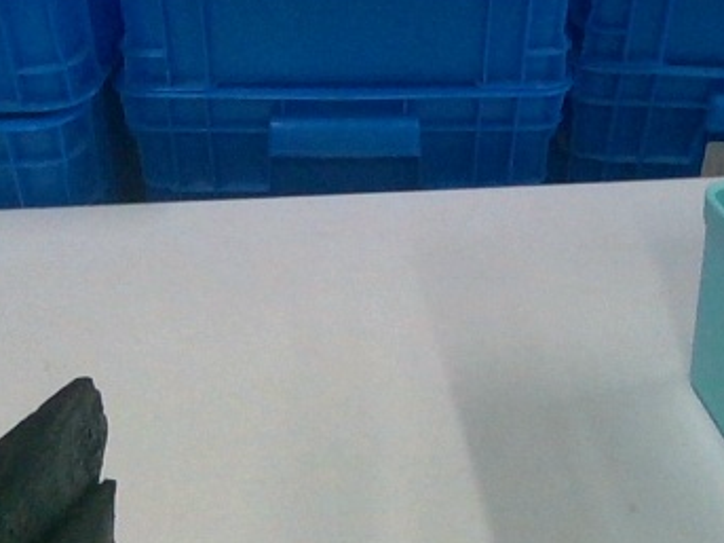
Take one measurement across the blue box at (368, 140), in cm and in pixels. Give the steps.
Real size ~ 28.7 cm
Edges: (141, 144), (550, 137)
Apparent size = sqrt((550 - 141)**2 + (144 - 137)**2) = 409 px
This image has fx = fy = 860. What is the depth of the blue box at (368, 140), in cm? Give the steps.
Distance from the camera = focal length * real size / apparent size = 860 * 28.7 / 409 = 60.3 cm
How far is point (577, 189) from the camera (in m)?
0.566
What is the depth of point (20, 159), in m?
0.538
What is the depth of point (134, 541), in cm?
33.1
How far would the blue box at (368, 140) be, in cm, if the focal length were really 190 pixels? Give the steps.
Distance from the camera = focal length * real size / apparent size = 190 * 28.7 / 409 = 13.3 cm
